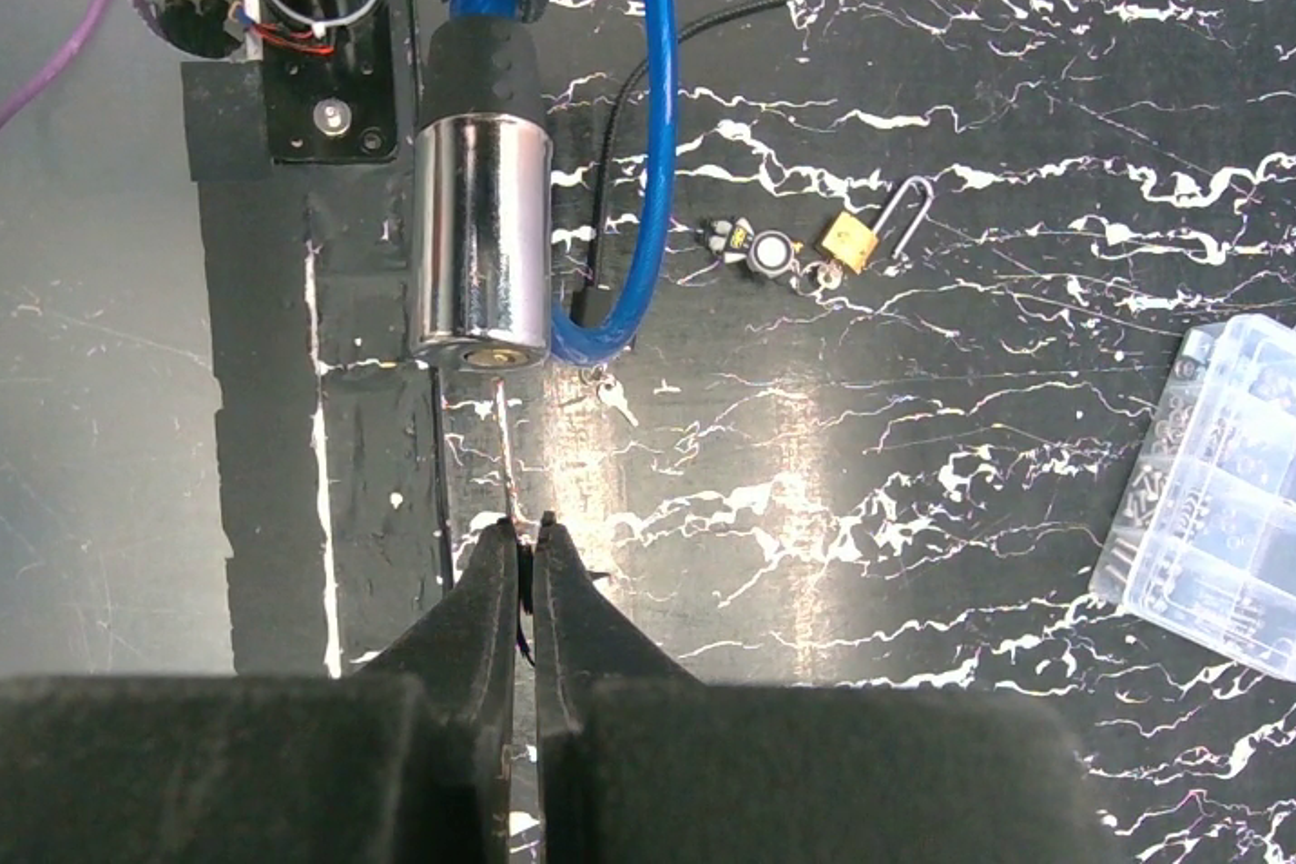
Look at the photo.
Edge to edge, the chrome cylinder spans 2.3 cm.
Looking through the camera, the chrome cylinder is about 13.1 cm away.
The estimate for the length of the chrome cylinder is 4.3 cm.
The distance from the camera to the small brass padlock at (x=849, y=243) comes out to 46.9 cm.
